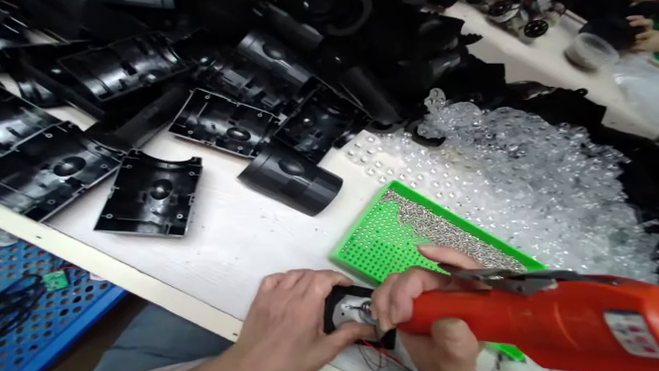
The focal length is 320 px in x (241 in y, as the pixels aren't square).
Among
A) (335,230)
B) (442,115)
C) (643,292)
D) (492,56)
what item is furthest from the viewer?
(492,56)

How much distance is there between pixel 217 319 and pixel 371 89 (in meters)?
0.39

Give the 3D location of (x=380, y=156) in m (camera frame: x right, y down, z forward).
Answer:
(0.072, -0.054, 0.455)

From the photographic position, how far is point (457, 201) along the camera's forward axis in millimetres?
466

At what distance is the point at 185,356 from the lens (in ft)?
1.27

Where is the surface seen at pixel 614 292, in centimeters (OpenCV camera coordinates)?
(10.8, 5.3, 13.0)

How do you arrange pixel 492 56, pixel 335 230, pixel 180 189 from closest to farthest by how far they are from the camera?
pixel 180 189 → pixel 335 230 → pixel 492 56

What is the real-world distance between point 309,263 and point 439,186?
0.785 feet

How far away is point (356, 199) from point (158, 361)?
1.163 ft

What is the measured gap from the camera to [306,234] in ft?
1.23

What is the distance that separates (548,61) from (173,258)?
0.93 meters

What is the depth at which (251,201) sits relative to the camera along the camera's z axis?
0.37m

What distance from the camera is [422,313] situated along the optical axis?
0.708 ft

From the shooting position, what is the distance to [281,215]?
372 millimetres

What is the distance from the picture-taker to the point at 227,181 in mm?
363

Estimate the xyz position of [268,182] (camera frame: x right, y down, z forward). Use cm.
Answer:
(-6.9, -0.5, 35.2)

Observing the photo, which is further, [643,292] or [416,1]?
[416,1]

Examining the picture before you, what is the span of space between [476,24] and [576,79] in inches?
11.51

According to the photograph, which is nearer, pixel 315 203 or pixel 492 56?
pixel 315 203

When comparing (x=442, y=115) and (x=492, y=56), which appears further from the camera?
(x=492, y=56)

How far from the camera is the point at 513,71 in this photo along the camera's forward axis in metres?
0.72

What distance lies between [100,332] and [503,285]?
0.83m

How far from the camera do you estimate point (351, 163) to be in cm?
42.9
